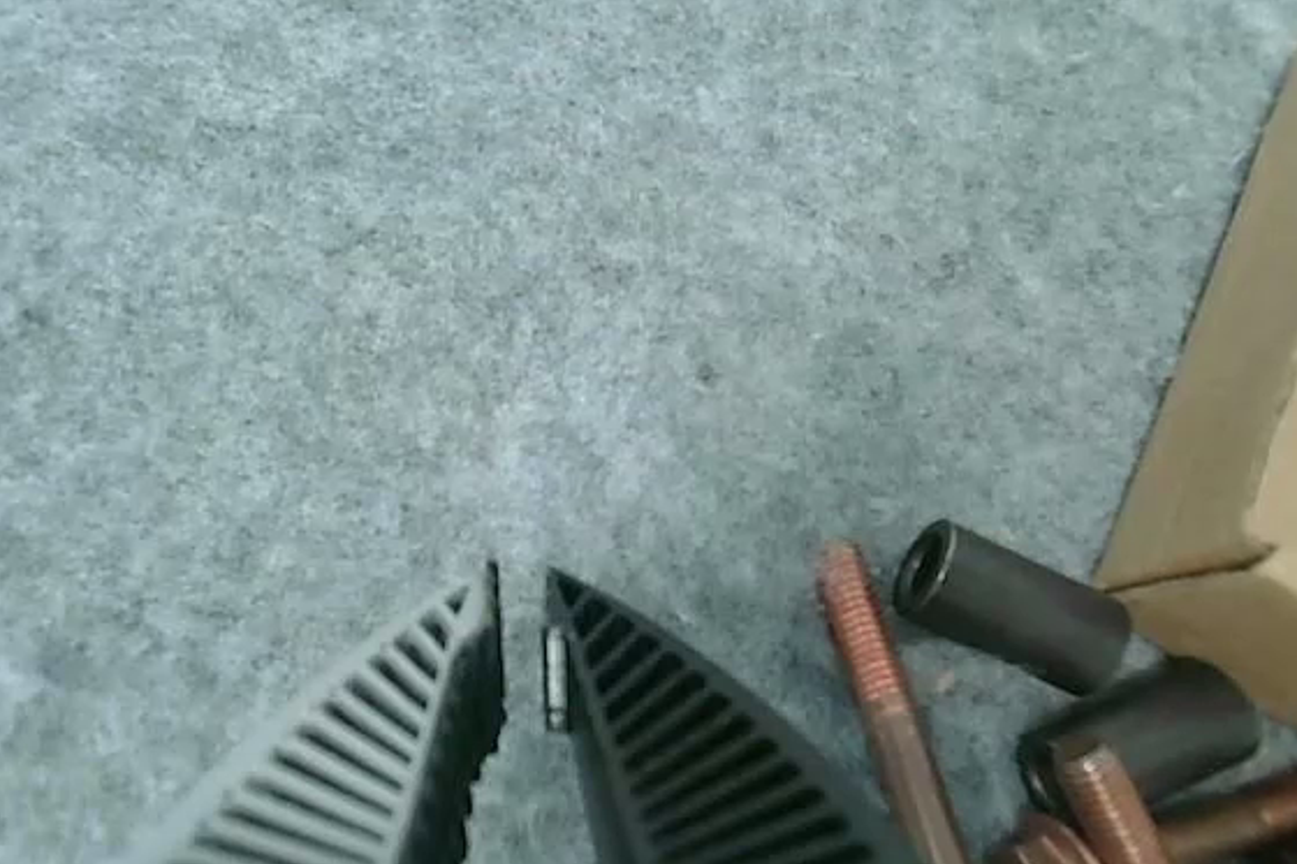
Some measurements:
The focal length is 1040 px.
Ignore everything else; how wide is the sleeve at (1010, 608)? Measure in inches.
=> 0.6 inches
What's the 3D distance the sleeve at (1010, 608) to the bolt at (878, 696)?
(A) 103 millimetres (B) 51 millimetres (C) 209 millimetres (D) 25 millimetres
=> (D) 25 millimetres
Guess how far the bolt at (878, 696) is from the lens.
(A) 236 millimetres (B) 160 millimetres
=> (B) 160 millimetres
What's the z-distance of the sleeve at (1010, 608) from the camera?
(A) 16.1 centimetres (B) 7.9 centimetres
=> (A) 16.1 centimetres
